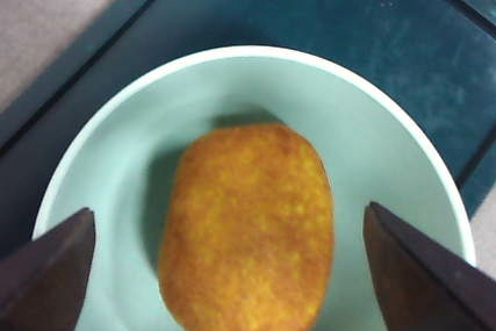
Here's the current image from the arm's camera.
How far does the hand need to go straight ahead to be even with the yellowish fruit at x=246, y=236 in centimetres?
2.6 cm or so.
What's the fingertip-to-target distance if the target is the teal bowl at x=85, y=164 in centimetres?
Something like 5.4 cm.
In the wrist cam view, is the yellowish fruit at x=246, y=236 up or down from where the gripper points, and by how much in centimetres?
I'd say 2.3 cm down.
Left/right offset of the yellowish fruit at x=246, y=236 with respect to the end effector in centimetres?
That's 0.3 cm right.
